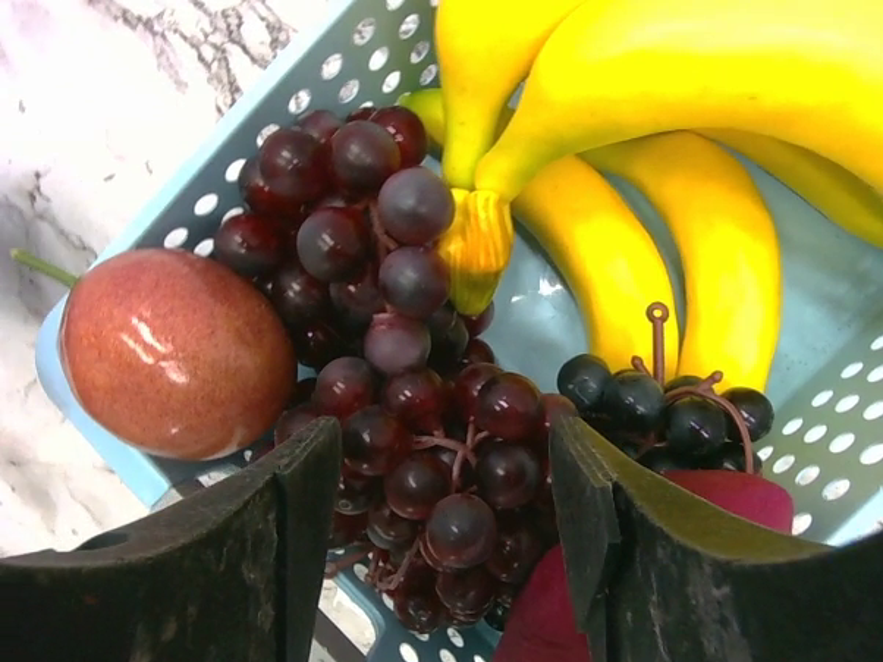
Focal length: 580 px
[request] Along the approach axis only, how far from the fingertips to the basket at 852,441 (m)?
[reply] 0.010 m.
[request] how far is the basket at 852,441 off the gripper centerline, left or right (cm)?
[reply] Right 12.6 cm.
